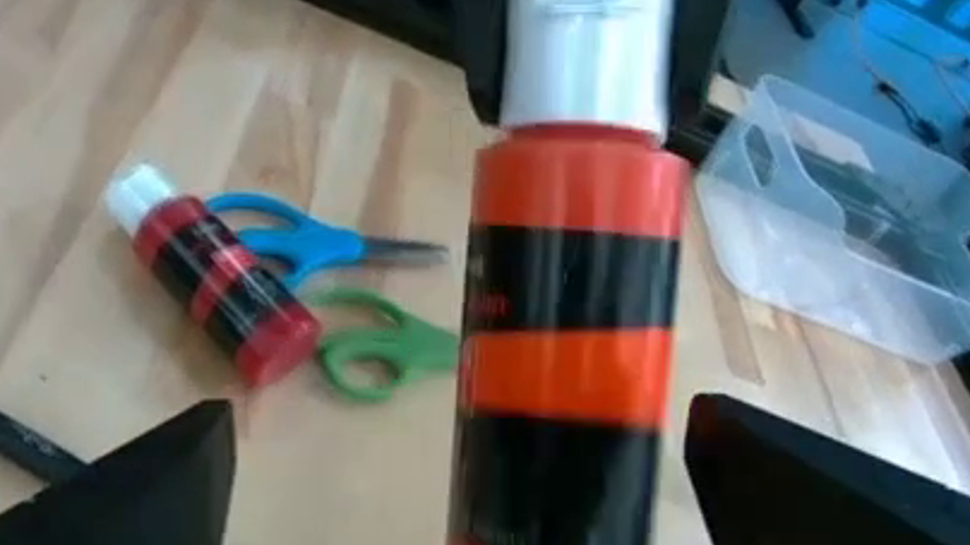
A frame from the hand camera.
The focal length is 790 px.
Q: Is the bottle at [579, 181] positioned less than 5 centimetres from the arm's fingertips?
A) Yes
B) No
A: A
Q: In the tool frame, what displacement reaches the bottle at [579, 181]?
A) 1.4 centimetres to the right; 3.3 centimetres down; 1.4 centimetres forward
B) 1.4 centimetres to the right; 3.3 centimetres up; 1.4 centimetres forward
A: B
